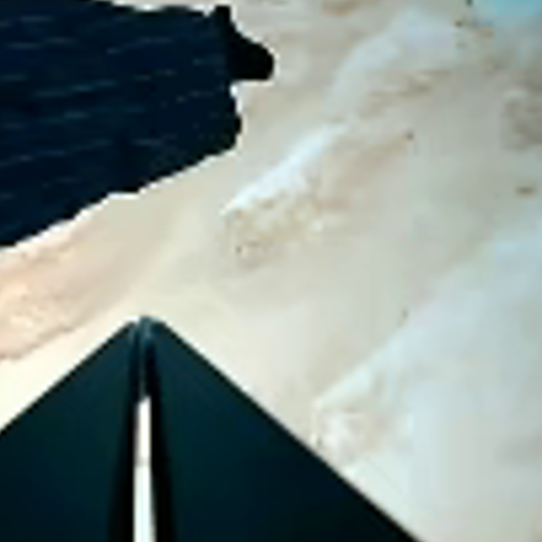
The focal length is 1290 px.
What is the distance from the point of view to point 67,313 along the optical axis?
620 millimetres

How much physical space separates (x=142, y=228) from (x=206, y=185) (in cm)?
4.4

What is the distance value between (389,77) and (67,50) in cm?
21.9

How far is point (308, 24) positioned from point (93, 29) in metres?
0.177

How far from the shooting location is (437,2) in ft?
2.524

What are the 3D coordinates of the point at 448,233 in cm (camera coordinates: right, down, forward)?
(9.1, -2.0, 68.7)

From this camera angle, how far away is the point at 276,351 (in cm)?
63.1

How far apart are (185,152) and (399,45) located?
7.52 inches

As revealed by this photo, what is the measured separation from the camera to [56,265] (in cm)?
62.6

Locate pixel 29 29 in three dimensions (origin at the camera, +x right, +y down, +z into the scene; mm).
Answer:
(-111, -112, 586)

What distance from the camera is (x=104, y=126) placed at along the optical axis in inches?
22.75

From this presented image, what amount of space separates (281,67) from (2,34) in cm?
18.5

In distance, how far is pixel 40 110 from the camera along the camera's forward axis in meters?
0.566

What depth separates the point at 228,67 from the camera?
613 mm

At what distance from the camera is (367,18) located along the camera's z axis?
749 millimetres

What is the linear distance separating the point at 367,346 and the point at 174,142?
0.451 feet

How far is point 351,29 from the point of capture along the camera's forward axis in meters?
0.742

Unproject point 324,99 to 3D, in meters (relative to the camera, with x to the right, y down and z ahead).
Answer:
(0.030, -0.095, 0.715)
